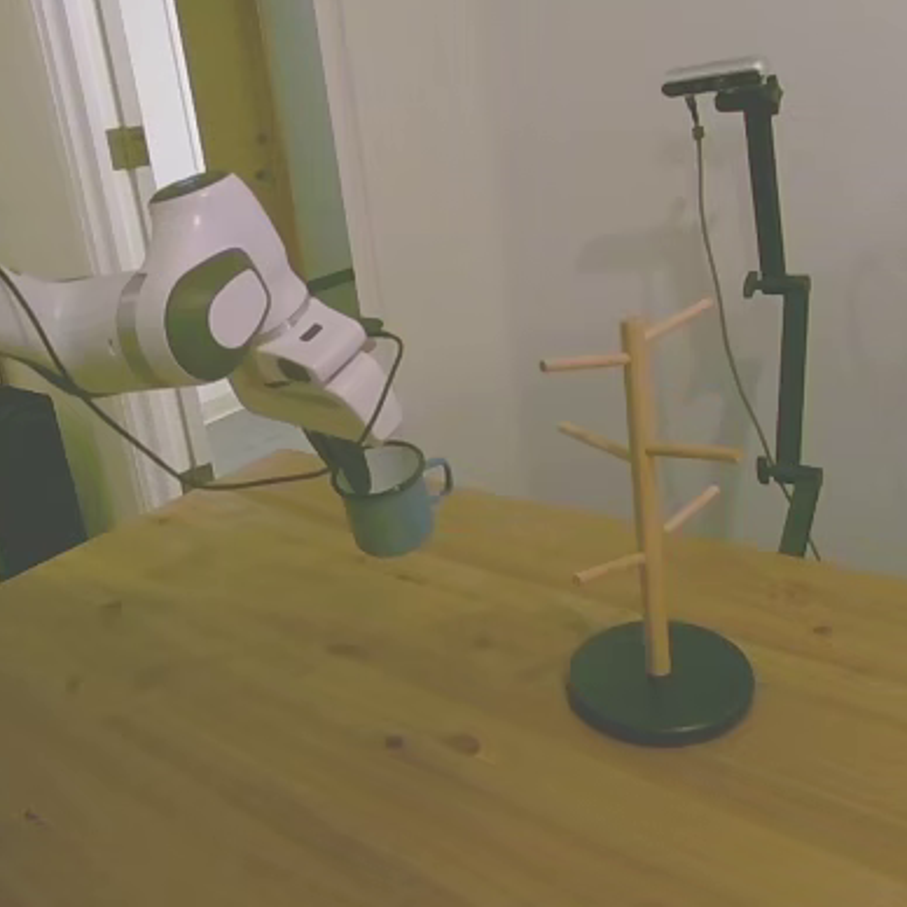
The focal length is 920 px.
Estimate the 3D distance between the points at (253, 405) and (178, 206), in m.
0.25
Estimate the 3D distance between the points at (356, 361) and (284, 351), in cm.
6.1
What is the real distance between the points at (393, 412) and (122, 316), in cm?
24.0
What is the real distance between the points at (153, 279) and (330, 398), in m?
0.19
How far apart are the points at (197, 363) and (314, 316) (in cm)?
13.9
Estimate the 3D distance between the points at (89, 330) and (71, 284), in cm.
5.5
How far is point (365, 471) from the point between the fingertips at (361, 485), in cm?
2.1
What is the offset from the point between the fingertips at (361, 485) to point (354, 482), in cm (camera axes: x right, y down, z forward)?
-0.5, -0.5, -2.1
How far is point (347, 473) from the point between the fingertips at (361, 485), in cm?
3.2
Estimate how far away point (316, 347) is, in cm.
75.8
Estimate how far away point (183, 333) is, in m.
0.66
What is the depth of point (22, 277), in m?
0.69
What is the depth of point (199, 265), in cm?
68.6
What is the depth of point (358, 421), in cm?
78.3
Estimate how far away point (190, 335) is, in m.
0.67
